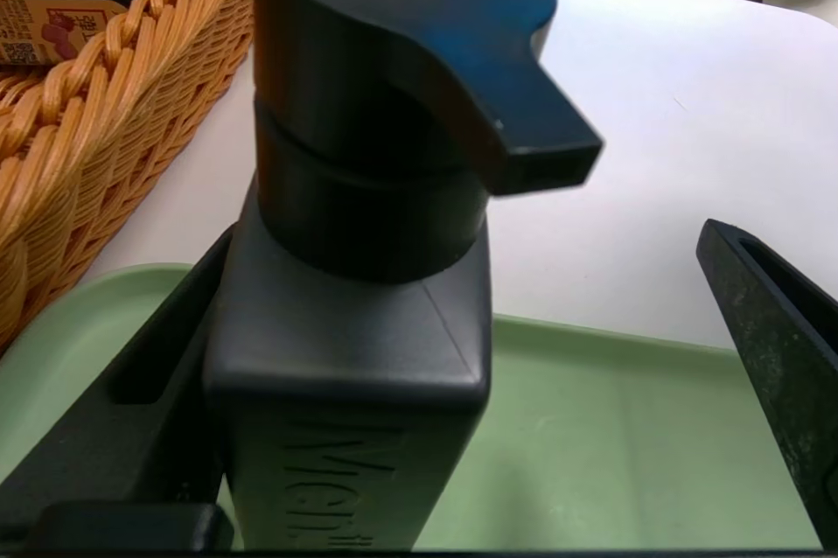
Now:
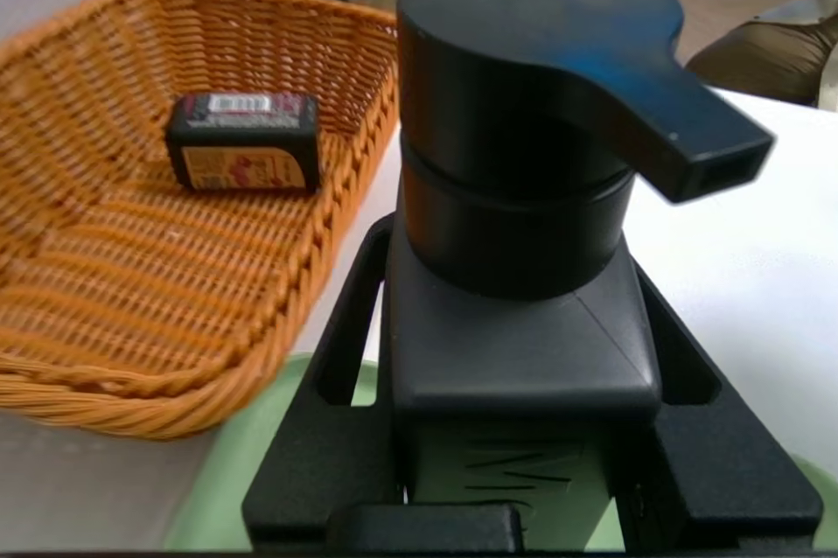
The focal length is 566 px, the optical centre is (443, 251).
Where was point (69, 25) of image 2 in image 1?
out of view
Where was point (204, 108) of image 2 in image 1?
out of view
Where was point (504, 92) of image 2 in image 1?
on the gripper
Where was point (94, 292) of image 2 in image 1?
out of view
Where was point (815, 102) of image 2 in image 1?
hidden
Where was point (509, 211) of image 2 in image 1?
on the gripper
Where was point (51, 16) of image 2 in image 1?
out of view
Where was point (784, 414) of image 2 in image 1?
hidden
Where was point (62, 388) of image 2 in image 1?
out of view
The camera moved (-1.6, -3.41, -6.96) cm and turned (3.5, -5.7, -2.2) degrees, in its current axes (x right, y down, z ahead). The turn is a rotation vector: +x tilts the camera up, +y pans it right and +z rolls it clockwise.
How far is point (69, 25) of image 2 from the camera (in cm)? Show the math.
In image 1: out of view, so can't triangulate
Depth by eye ≈ 29.8 cm
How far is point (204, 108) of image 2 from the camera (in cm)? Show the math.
In image 1: out of view, so can't triangulate
Depth by eye ≈ 30.9 cm
